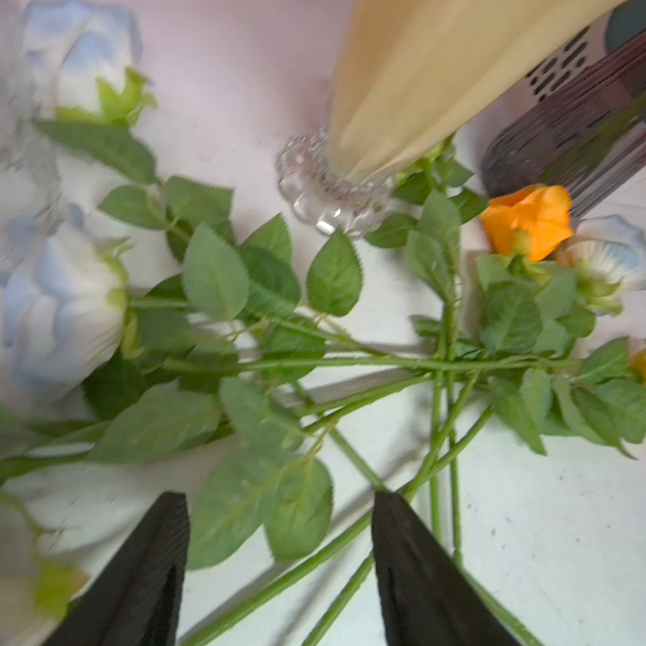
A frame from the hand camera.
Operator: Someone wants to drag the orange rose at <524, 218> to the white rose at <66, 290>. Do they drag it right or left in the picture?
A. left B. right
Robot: A
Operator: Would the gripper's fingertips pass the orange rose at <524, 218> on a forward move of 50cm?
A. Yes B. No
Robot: A
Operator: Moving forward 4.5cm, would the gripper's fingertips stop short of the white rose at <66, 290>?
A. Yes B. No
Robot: A
